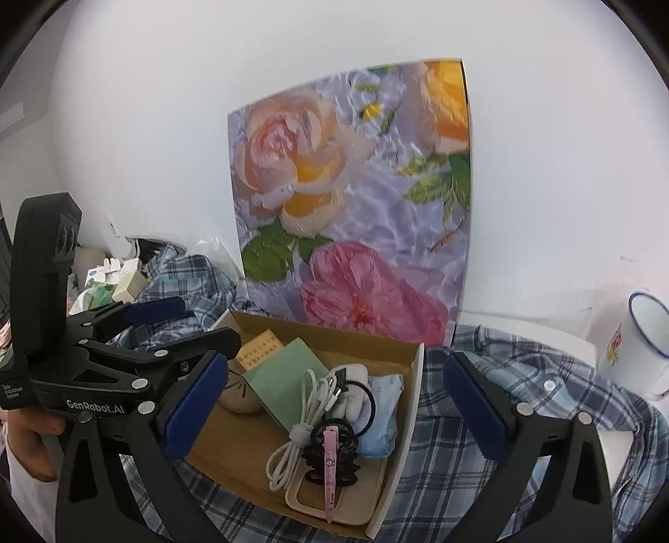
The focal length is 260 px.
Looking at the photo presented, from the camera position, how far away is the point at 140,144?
0.395 m

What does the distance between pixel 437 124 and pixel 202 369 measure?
0.228 metres

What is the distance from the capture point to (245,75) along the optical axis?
24.0 cm

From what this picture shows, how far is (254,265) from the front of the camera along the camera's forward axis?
345 millimetres

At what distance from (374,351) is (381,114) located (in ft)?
0.744

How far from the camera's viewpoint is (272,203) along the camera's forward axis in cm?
28.9

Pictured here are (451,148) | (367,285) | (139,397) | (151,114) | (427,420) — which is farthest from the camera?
(151,114)

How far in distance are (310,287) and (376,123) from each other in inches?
7.67

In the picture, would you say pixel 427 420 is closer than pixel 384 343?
Yes

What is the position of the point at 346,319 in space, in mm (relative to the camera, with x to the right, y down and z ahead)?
(14, 47, 294)

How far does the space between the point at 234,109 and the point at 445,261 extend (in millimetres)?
325

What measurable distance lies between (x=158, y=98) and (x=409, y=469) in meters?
0.659

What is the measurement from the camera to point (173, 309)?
0.623 ft

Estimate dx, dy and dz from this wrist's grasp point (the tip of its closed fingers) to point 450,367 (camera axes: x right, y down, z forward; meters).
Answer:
(0.048, 0.001, -0.032)

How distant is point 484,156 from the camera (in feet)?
0.656

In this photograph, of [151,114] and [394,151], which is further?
[151,114]

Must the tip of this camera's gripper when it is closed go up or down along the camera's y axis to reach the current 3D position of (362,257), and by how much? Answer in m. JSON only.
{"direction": "up", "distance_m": 0.058}

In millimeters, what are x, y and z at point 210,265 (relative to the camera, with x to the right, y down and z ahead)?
(-209, -24, 398)

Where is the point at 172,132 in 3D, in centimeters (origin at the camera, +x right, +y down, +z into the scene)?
(-29.6, -26.8, 34.1)

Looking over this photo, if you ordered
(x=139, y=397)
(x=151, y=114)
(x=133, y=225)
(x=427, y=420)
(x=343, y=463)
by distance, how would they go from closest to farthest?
(x=139, y=397)
(x=343, y=463)
(x=427, y=420)
(x=151, y=114)
(x=133, y=225)

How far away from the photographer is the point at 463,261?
0.203 meters

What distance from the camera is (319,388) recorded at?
211 millimetres

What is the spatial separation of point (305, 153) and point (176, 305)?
19.4cm

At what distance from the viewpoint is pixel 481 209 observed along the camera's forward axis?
0.231m

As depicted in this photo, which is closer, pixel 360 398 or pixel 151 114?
pixel 360 398

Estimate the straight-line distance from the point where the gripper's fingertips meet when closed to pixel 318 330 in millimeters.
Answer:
136

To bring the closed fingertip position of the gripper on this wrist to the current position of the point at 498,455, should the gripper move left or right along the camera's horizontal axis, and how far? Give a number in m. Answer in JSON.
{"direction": "right", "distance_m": 0.050}
